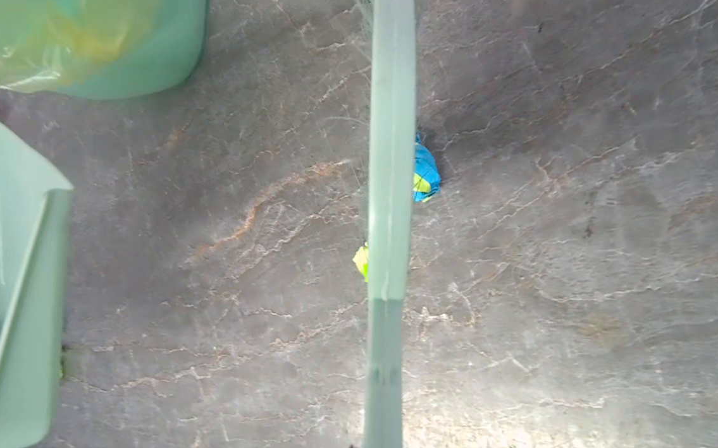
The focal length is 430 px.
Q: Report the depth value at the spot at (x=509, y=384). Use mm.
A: roughly 252 millimeters
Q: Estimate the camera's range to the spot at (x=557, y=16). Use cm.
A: roughly 24.4 centimeters
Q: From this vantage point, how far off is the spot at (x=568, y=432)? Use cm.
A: roughly 23.6 centimeters
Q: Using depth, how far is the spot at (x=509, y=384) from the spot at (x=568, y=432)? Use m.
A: roughly 0.039 meters
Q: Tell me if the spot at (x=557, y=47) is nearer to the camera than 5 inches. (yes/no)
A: no
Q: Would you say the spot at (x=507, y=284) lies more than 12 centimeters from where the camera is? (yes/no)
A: yes
